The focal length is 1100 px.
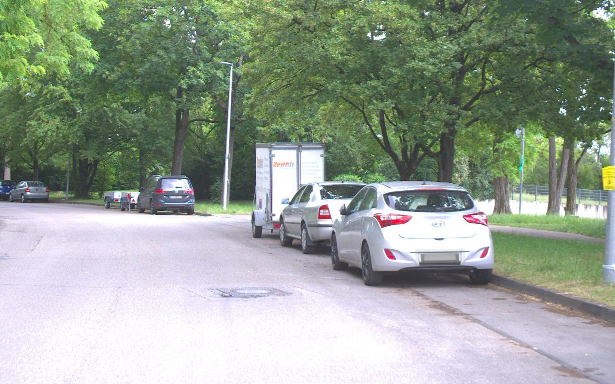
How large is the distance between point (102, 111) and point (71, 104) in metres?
9.33

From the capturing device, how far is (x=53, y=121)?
6846 centimetres

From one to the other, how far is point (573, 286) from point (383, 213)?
285 cm

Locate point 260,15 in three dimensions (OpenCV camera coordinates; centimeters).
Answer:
(-102, -391, 2499)

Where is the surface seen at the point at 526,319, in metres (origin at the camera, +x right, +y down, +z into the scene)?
(2.41, 1.43, 11.94)

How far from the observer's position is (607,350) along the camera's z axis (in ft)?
32.5

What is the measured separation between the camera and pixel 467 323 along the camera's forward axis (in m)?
11.7

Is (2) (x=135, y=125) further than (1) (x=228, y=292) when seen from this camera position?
Yes

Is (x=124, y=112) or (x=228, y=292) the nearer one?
(x=228, y=292)

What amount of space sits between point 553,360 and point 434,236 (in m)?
5.61

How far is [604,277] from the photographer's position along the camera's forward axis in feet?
46.2

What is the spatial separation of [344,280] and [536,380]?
7983 millimetres

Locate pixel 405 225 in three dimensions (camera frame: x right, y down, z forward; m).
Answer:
(1.36, 0.51, 15.02)

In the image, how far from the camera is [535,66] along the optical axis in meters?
30.2

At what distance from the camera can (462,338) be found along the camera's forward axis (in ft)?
34.9

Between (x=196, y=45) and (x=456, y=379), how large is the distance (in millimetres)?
39040

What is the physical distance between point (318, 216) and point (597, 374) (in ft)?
42.9

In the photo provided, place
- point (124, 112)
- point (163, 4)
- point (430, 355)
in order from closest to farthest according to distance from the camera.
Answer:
point (430, 355)
point (163, 4)
point (124, 112)

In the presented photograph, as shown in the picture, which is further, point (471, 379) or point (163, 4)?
point (163, 4)

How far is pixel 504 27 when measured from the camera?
22.4 m

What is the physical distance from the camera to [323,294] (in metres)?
14.5

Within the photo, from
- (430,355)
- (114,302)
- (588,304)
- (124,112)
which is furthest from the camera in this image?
(124,112)

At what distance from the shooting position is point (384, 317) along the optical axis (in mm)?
12272
